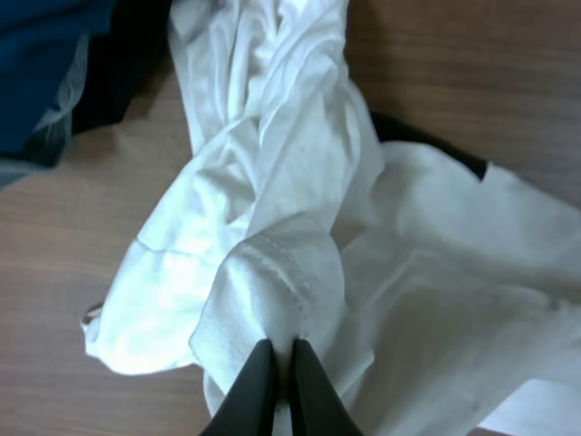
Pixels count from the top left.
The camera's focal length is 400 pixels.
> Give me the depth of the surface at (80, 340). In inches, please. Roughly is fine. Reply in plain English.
Seen from the camera, the surface at (80, 340) lies at a depth of 11 in.
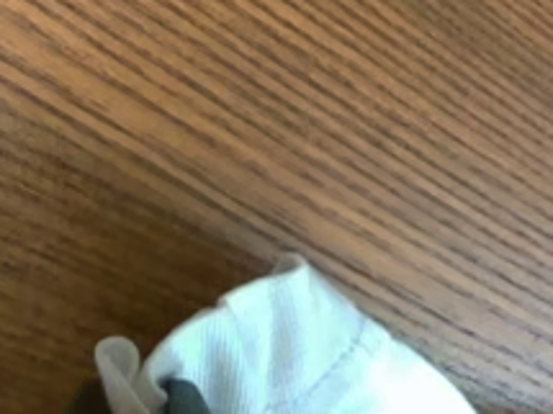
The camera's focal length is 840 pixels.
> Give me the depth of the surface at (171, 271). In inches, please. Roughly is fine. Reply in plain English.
Seen from the camera, the surface at (171, 271) lies at a depth of 5 in.
